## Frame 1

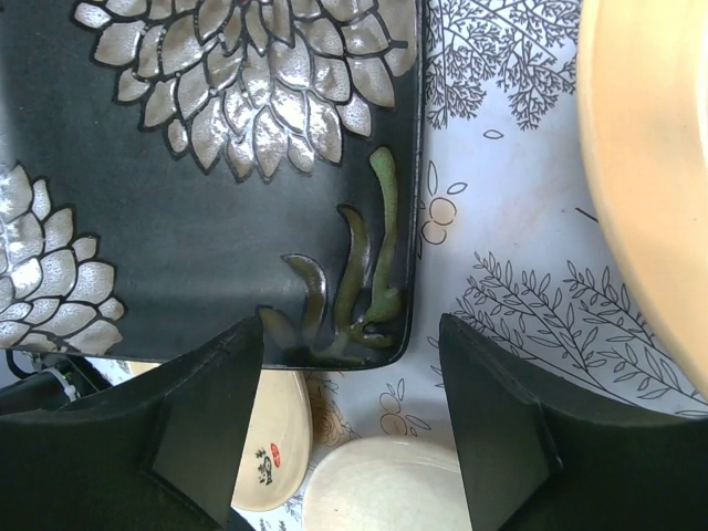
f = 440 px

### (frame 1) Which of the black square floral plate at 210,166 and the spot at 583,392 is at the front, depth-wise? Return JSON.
{"answer": "spot at 583,392"}

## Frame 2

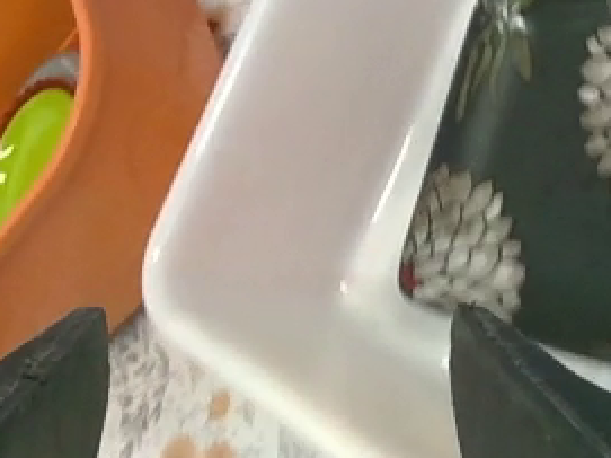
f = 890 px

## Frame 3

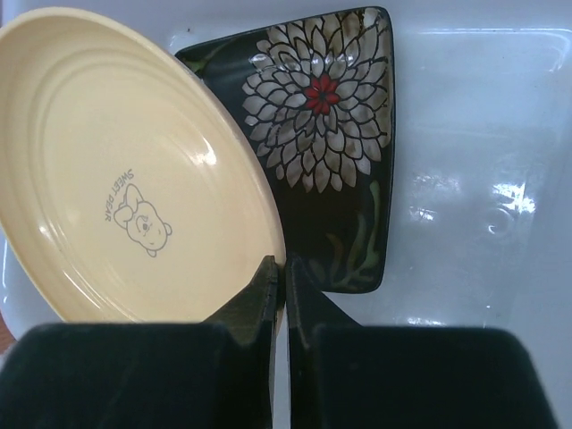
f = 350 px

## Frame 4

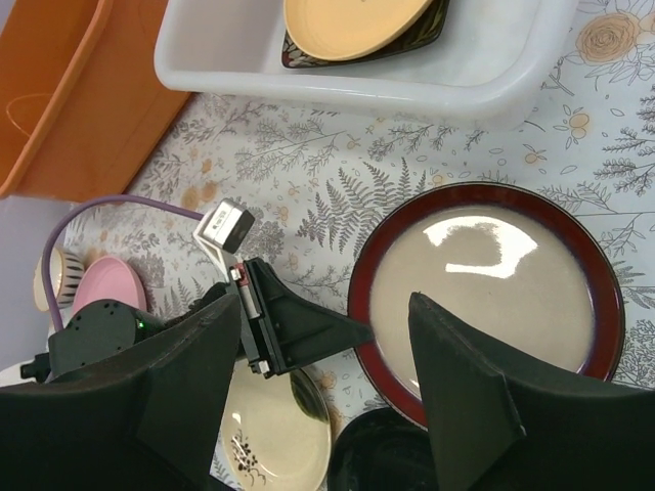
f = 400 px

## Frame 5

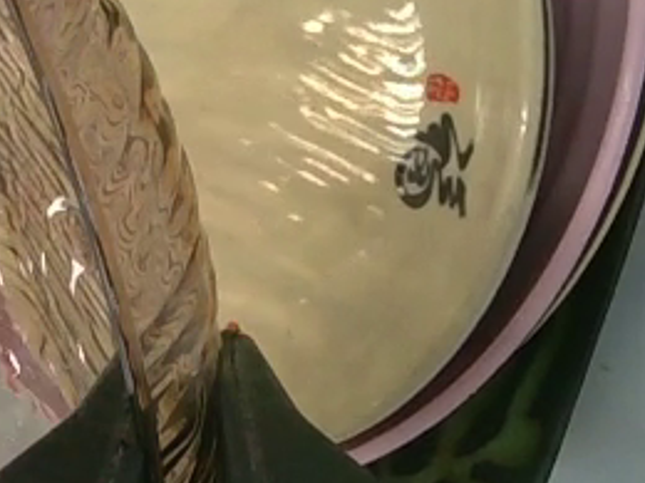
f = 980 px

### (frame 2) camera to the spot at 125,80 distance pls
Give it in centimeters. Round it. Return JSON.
{"answer_cm": 52}

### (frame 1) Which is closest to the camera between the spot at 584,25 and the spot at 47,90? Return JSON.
{"answer": "spot at 584,25"}

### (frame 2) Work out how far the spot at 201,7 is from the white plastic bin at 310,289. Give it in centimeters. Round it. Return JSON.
{"answer_cm": 27}

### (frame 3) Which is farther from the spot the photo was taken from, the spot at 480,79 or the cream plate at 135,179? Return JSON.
{"answer": "spot at 480,79"}

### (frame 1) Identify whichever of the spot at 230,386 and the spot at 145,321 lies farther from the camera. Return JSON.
{"answer": "spot at 145,321"}

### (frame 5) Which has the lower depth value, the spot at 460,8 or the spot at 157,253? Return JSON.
{"answer": "spot at 157,253"}

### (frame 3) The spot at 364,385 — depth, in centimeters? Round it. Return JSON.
{"answer_cm": 3}

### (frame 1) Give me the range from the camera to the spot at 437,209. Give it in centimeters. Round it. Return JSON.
{"answer_cm": 14}

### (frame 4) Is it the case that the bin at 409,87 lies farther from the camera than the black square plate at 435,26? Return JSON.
{"answer": false}

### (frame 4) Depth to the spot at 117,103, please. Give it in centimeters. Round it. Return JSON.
{"answer_cm": 51}

